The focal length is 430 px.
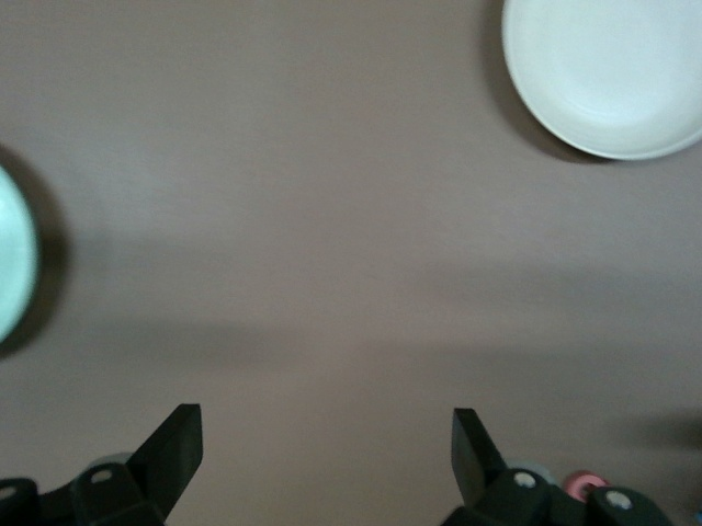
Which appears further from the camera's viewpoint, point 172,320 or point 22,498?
point 172,320

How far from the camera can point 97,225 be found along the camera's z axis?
0.350 meters

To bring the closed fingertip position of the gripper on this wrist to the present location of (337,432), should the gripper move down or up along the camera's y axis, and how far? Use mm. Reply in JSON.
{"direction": "down", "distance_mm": 81}

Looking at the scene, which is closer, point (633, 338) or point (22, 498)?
point (22, 498)

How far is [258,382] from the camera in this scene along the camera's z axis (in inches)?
14.34

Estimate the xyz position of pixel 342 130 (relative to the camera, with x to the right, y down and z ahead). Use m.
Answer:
(-0.010, -0.112, 0.348)

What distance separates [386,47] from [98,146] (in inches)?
9.80

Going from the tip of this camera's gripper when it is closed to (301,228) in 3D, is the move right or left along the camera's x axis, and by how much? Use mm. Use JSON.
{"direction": "left", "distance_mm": 34}

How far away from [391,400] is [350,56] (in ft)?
0.951

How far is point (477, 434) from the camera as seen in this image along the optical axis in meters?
0.129

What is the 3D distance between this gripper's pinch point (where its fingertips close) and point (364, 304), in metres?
0.200

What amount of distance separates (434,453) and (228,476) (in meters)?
0.182

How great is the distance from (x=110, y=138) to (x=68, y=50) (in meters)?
0.075

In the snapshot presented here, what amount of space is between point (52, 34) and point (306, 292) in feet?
0.951

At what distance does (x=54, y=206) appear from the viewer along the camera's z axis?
34.8cm

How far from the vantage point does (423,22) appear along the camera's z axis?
1.122ft

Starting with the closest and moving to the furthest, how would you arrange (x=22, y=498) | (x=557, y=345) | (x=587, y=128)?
(x=22, y=498) → (x=587, y=128) → (x=557, y=345)

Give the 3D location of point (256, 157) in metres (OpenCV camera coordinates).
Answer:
(-0.081, -0.091, 0.348)

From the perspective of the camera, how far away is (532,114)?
34.9 cm

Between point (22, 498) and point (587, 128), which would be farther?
point (587, 128)

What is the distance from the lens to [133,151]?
346 millimetres

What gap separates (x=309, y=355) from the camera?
36.3cm

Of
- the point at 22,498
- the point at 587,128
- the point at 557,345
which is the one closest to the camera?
the point at 22,498

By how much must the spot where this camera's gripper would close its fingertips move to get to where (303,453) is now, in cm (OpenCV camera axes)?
(-3.4, 10.0, 20.6)

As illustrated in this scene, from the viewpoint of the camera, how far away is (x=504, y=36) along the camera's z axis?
32.1 cm

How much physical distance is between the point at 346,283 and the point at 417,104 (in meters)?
0.158

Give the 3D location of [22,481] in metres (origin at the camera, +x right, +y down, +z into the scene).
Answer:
(-0.080, 0.051, 0.102)
